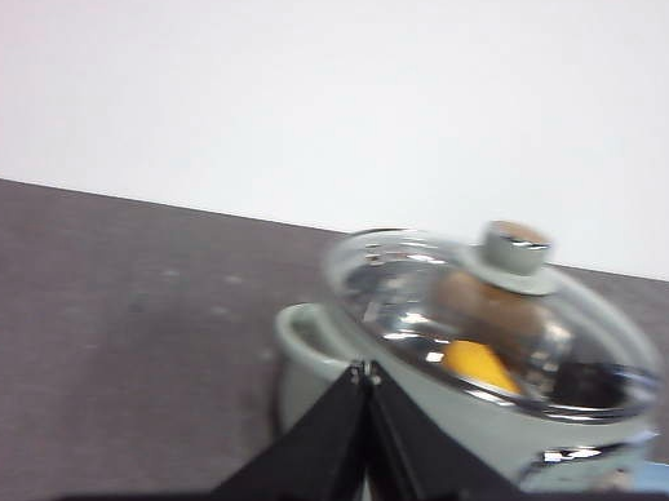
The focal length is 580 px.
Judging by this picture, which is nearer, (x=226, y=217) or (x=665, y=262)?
(x=226, y=217)

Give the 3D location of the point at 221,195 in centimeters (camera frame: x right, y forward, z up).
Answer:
(-15.6, 82.4, 7.6)

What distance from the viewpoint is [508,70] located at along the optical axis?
81.8 centimetres

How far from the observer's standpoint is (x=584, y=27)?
2.655ft

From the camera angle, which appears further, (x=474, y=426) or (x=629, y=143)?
(x=629, y=143)

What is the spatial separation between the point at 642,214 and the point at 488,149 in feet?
1.052

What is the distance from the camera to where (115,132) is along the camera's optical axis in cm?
76.0

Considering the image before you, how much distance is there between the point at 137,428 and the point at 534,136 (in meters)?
0.699

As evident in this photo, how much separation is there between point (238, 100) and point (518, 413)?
0.599 meters

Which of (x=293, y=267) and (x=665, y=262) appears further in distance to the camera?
(x=665, y=262)

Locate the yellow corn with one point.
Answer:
(478,364)

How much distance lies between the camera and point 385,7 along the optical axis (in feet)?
2.474

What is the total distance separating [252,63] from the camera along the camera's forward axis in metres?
0.756

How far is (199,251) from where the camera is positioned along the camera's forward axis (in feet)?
2.298

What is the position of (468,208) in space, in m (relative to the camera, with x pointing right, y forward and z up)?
(0.209, 0.906, 0.066)

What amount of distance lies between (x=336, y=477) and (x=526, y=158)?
0.868 meters

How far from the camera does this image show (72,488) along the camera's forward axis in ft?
1.155

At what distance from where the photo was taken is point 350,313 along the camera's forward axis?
33.9cm
